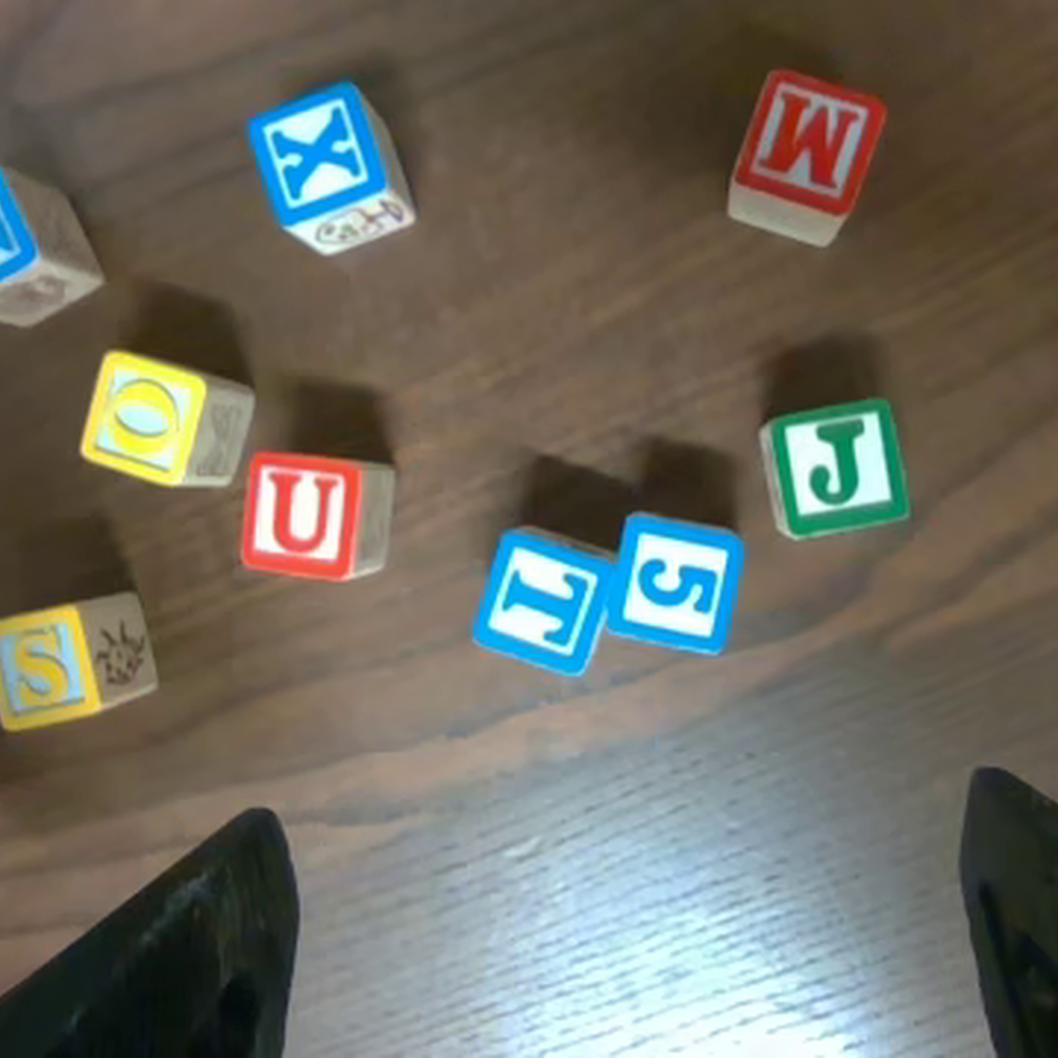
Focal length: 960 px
Query: From the camera's view, would pushing the red-framed neighbour cube at [318, 512] on its right side make it slide toward the yellow-faced cube at [69, 656]?
Result: yes
Query: If paint floods the photo upward from the bottom, does the yellow-faced cube at [69, 656] stay clear of it longer than the butterfly cube at [318, 136]?
Result: no
Query: Moving the red-framed neighbour cube at [318, 512] away from the photo's centre by pulling: which side is the puller on, right or left?
Result: left
Query: Sorting by position in the frame with the lowest in the image listed first, which of the butterfly cube at [318, 136] or the yellow-faced cube at [69, 656] comes first?
Result: the yellow-faced cube
Query: Using column numbers that increase to the right, is the column of the butterfly cube at [318, 136] the bigger number compared with the yellow-faced cube at [69, 656]?
Result: yes
